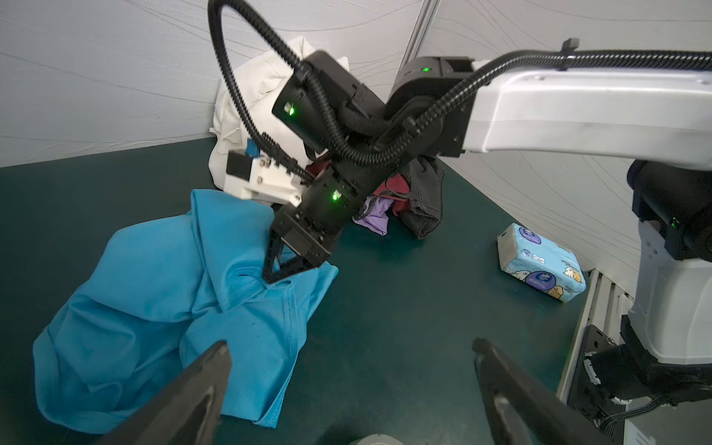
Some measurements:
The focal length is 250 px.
**Question:** How much approach distance remains between the fingertips and the turquoise-blue cloth at pixel <176, 292>? I need it in inches. Answer in JSON.
**Answer:** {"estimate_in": 5.1}

**Question:** left/right distance from the fingertips to the turquoise-blue cloth at pixel <176, 292>
I need it in inches. Answer in JSON. Use signs: + is right.
**Answer:** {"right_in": -6.8}

